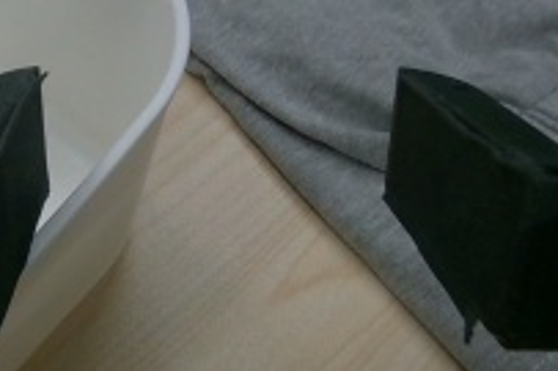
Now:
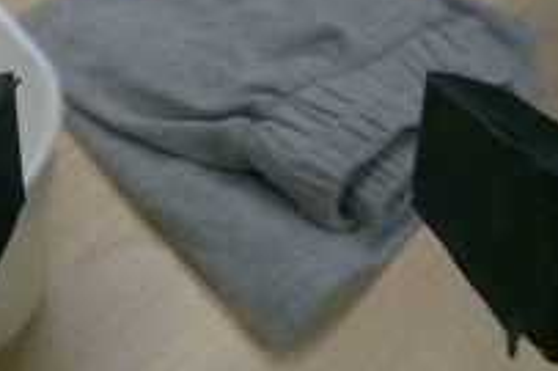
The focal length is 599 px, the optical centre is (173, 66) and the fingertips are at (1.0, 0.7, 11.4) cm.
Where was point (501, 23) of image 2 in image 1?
out of view
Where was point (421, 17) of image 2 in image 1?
out of view
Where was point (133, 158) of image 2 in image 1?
[328, 171]
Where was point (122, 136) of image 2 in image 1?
[315, 144]
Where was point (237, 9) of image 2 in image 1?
out of view
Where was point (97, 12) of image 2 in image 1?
out of view
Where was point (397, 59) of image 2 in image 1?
out of view
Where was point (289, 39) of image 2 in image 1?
[503, 27]
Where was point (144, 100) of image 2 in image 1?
[337, 99]
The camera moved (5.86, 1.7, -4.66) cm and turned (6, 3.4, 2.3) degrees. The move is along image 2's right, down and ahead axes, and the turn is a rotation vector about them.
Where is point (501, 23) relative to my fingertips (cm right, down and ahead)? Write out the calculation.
Match in image 1: out of view, so can't triangulate
Estimated depth ≈ 32.1 cm
Right of the camera = (x - centre x) × depth / focal length = (501 - 173) × 32.1 / 599 = 17.6 cm
Down from the camera = (y - centre y) × depth / focal length = (23 - 66) × 32.1 / 599 = -2.3 cm
From the fingertips = (right, down, depth) - fingertips = (17.6, -2.3, 32.1) - (1.0, 0.7, 11.4) = (16.6, -3.0, 20.7) cm
Would closing now pinch that exact spot? no
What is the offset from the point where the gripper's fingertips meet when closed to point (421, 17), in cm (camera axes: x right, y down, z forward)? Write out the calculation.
Match in image 1: out of view, so can't triangulate
Estimated depth ≈ 29.6 cm
Right of the camera = (x - centre x) × depth / focal length = (421 - 173) × 29.6 / 599 = 12.3 cm
Down from the camera = (y - centre y) × depth / focal length = (17 - 66) × 29.6 / 599 = -2.4 cm
From the fingertips = (right, down, depth) - fingertips = (12.3, -2.4, 29.6) - (1.0, 0.7, 11.4) = (11.3, -3.1, 18.2) cm
Would closing now pinch that exact spot? no
